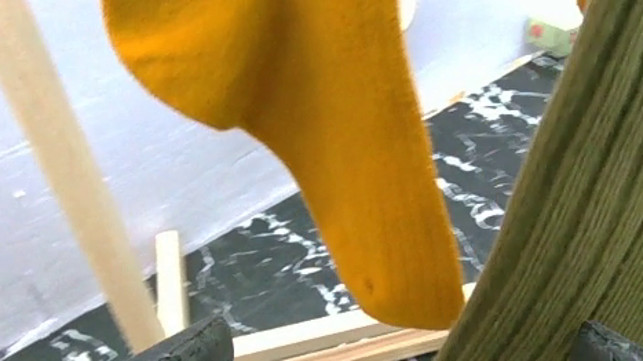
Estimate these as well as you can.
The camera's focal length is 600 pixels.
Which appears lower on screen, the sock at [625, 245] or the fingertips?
the fingertips
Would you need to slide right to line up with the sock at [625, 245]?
yes
